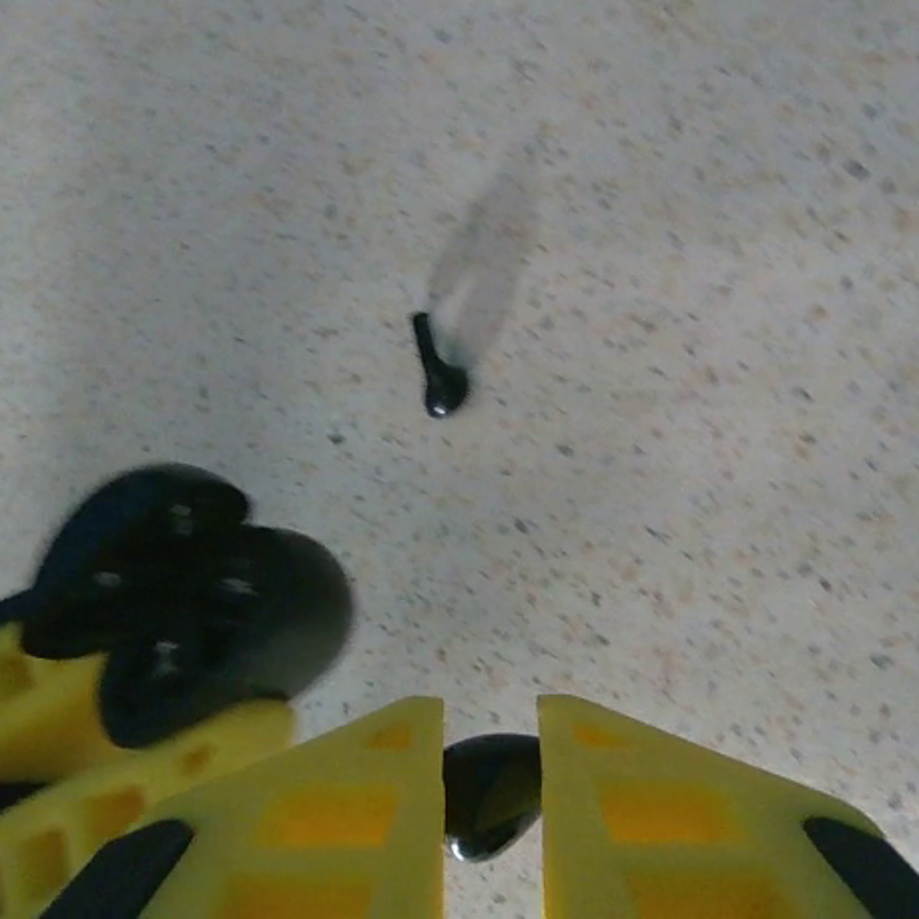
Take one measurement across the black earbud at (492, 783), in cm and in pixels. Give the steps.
Actual span ≈ 1.4 cm
Opposite edges: (492, 735), (492, 857)
Span in the image = 857 - 735 = 122 px
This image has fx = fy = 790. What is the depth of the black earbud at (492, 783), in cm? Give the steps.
Distance from the camera = focal length × actual span / span in the image = 790 × 1.4 / 122 = 9.1 cm
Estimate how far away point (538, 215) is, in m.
0.22
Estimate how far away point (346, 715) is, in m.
0.27
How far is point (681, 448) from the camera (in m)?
0.20
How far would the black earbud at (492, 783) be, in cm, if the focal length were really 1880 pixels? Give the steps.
Distance from the camera = focal length × actual span / span in the image = 1880 × 1.4 / 122 = 21.6 cm
